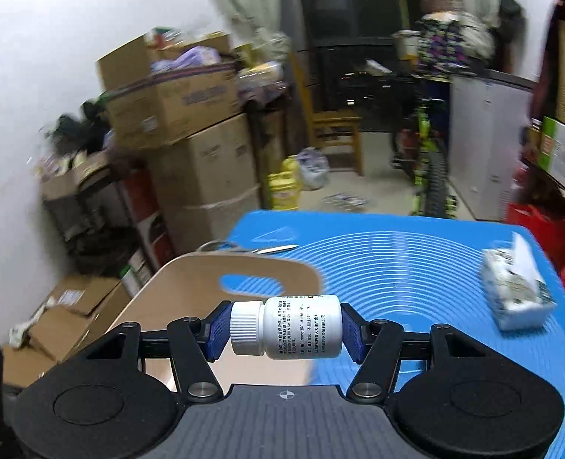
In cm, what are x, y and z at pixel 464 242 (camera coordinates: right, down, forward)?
(35.6, 2.0, 46.3)

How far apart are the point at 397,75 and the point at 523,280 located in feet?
4.203

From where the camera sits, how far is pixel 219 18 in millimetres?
1511

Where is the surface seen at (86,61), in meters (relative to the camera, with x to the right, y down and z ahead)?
(-0.962, -0.849, 0.926)

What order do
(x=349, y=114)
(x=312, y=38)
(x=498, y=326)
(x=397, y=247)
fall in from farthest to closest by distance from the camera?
(x=312, y=38) > (x=349, y=114) > (x=397, y=247) > (x=498, y=326)

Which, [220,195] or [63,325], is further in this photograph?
[220,195]

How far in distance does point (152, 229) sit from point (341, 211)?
0.966 metres

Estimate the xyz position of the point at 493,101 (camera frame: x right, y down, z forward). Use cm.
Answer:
(100.5, -63.8, 94.5)

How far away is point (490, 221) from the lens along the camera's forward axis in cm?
124.4

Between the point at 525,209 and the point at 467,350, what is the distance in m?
1.223

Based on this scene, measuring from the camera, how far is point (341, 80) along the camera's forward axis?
270.6cm

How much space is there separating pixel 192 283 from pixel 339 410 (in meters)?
0.324

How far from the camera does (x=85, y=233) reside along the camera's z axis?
93.2 cm

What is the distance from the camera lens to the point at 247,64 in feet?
5.168

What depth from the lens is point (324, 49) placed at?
8.382ft

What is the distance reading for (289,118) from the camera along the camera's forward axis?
71.60 inches

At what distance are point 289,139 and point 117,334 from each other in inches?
74.30

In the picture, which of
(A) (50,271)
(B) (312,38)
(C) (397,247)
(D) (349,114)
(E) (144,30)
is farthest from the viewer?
(B) (312,38)

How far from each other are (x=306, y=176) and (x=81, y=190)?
4.330ft

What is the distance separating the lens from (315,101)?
2.486 m

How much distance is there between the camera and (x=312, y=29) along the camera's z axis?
2.281m

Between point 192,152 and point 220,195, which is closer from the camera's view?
point 192,152

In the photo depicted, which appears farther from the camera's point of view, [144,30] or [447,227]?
[144,30]
